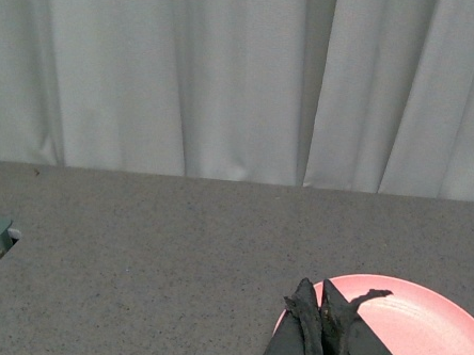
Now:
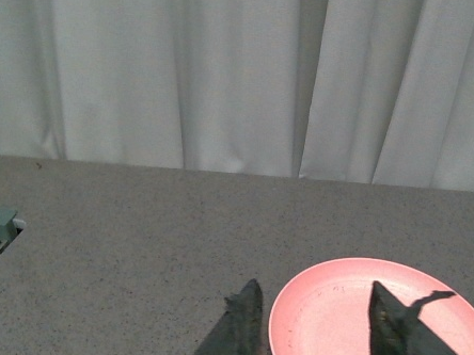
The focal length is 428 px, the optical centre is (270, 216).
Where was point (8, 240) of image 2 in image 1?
[2, 251]
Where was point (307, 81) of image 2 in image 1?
[313, 88]
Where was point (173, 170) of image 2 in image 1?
[174, 177]
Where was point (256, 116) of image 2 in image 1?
[260, 123]
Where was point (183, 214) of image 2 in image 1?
[183, 225]
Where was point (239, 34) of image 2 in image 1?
[243, 39]
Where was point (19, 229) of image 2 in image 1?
[15, 239]
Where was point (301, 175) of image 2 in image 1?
[305, 184]
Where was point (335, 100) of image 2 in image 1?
[342, 108]
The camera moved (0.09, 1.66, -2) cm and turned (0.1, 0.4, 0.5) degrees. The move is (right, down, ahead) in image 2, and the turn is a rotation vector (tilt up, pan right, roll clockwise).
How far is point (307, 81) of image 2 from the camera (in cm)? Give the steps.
In image 1: (313, 88)
Lens distortion: small
Without the rotation = (313, 88) rotated by (-0.1, -0.4, -0.5) degrees = (309, 89)
Parallax in y = 89 − 81 = 8 px, too small to triangulate
Depth by eye ≈ 66.2 cm
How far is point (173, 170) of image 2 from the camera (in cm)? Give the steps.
In image 1: (174, 177)
Lens distortion: small
Without the rotation = (174, 177) rotated by (-0.1, -0.4, -0.5) degrees = (171, 179)
Parallax in y = 179 − 170 = 9 px, too small to triangulate
Depth by eye ≈ 73.6 cm
